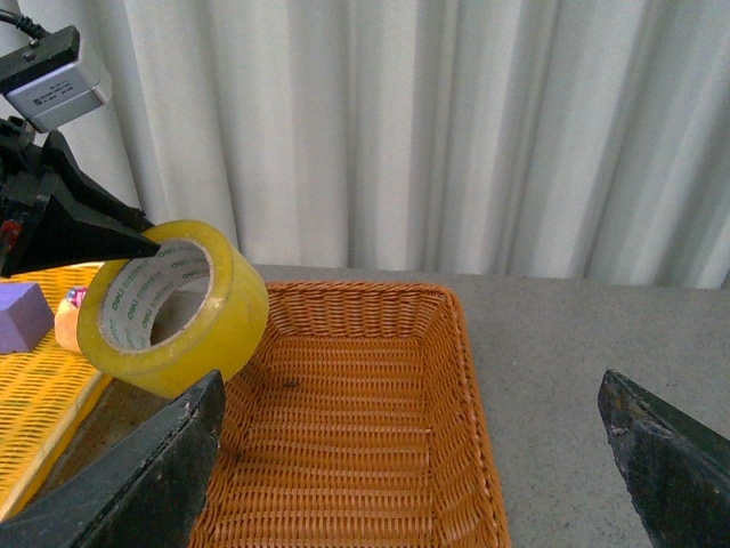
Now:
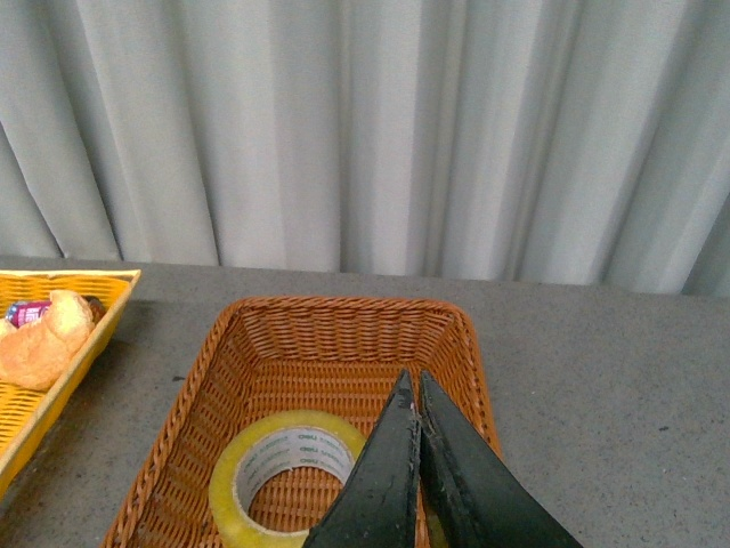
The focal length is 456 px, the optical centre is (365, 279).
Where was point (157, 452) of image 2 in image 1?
hidden
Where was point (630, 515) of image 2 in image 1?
[589, 453]
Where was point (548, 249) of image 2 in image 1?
[532, 246]
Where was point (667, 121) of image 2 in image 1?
[631, 133]
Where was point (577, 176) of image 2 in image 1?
[555, 180]
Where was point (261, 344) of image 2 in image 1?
[281, 321]
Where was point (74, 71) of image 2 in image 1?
[123, 94]
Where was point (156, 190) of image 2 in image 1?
[189, 194]
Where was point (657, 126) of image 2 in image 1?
[623, 136]
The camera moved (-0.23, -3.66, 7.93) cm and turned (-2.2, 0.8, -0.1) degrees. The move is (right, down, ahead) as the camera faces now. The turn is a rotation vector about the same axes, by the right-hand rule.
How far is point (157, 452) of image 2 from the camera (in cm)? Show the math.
Match in image 1: hidden, so can't triangulate
Depth ≈ 31.1 cm
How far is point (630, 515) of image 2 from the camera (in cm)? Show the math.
Match in image 1: (589, 453)
Lens distortion: small
Corrected for the turn = (589, 453) rotated by (2.2, -0.8, 0.1) degrees = (578, 433)
Disparity in y = 433 - 515 = -82 px
Pixels from centre = 433 - 279 = 154 px
Depth = (focal length * move down - pixels from centre * move ahead) / disparity = (456 * (-3.66) - 154 * 7.93) / (-82) = (-1668.96 - 1221.22) / (-82) = -2890.18 / (-82) = 35.2 cm
